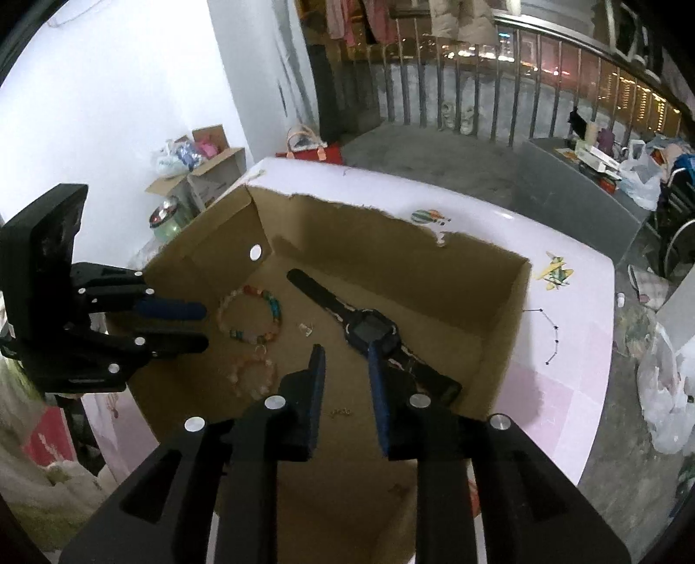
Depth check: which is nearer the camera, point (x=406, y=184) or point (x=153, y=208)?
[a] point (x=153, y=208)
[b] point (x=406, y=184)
[b] point (x=406, y=184)
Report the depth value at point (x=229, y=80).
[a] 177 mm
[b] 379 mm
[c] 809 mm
[c] 809 mm
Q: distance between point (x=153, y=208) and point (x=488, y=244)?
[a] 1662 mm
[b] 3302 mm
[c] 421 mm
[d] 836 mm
[a] 1662 mm
